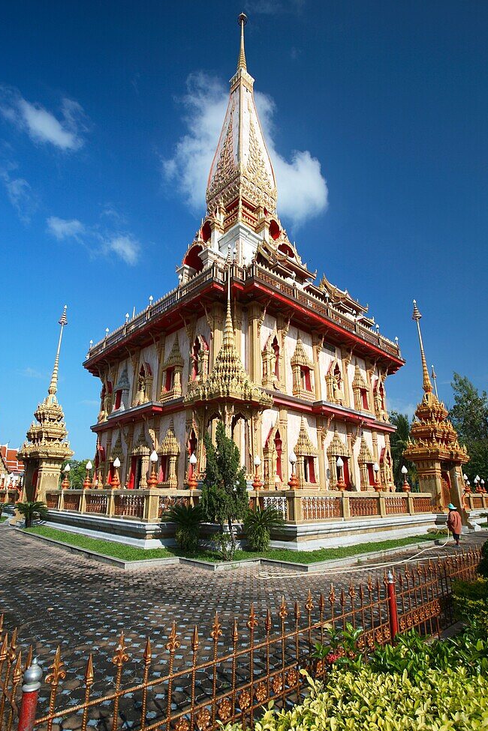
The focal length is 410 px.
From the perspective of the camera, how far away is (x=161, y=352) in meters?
24.0

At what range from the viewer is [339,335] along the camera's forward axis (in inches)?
986

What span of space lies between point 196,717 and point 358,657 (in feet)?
4.74

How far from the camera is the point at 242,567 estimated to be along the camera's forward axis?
421 inches

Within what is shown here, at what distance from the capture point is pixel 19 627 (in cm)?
572

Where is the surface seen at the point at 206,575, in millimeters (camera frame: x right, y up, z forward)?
(-889, -5004, 9608)

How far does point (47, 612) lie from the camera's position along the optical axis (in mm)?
6460

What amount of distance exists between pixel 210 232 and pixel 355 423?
15858mm

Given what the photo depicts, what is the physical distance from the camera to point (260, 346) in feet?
66.6

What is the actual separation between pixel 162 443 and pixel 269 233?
16262 millimetres

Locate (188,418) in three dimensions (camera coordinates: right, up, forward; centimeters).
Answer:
(-272, -262, 2000)

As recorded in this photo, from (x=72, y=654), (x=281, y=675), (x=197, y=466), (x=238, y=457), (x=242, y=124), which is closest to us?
(x=281, y=675)

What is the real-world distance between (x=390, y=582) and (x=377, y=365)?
2697cm

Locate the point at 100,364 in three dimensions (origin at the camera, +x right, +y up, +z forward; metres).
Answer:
(-10.91, 0.06, 30.79)

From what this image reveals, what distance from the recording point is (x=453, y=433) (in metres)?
22.7

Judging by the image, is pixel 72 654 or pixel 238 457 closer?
pixel 72 654

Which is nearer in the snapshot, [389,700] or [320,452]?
[389,700]

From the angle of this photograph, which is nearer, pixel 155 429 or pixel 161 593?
pixel 161 593

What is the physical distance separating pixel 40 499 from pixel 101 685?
67.8 feet

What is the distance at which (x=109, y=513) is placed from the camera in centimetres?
1496

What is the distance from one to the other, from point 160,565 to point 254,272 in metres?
13.5

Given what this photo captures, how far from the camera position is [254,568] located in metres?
10.5

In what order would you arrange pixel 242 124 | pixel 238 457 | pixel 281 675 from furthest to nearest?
pixel 242 124, pixel 238 457, pixel 281 675
